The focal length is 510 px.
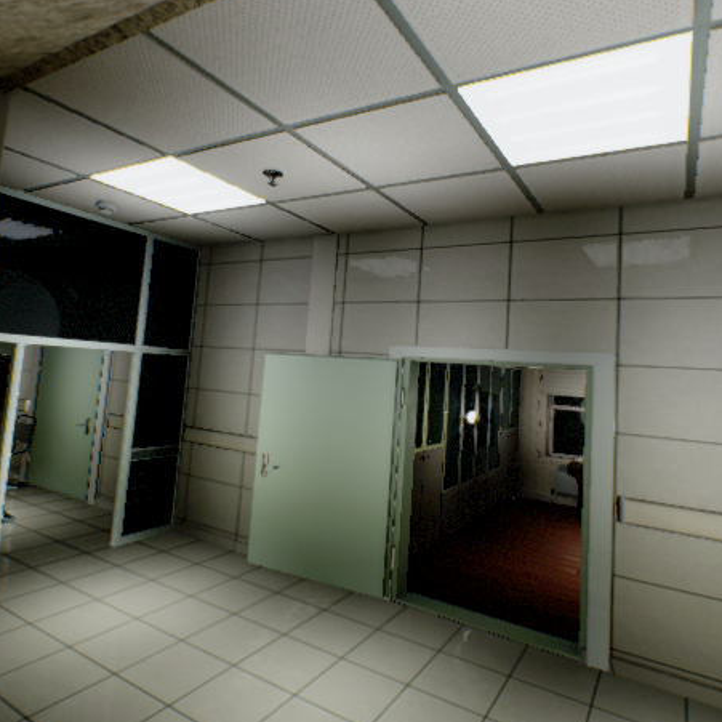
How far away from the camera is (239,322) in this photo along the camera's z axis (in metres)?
5.71

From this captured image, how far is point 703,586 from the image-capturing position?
3.41 m

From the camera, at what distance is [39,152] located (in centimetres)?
348

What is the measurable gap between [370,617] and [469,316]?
8.40ft

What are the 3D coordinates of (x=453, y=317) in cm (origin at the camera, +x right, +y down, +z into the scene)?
(81, -39, 439)

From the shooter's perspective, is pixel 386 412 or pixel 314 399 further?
pixel 314 399

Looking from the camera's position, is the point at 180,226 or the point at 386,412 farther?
the point at 180,226

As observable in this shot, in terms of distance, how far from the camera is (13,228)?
4405 mm

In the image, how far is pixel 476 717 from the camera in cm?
310

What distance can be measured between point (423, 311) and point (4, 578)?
13.9 ft

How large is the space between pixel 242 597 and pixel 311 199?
3342mm

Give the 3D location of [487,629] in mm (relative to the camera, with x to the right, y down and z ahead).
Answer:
(989, 2069, 4137)

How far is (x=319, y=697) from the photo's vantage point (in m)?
3.21

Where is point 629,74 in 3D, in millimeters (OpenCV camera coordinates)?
(1167, -1247, 2110)

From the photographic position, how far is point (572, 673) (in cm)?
362

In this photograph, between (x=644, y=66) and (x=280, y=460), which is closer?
(x=644, y=66)

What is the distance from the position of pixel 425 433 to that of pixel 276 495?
5.41ft

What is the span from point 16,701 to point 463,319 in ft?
12.5

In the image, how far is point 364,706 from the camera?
314cm

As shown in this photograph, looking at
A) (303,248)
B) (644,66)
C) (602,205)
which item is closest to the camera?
(644,66)

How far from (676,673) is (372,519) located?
235cm

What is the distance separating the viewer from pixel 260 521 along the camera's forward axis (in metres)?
5.11

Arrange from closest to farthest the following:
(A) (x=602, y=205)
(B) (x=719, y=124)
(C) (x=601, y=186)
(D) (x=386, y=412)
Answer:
1. (B) (x=719, y=124)
2. (C) (x=601, y=186)
3. (A) (x=602, y=205)
4. (D) (x=386, y=412)
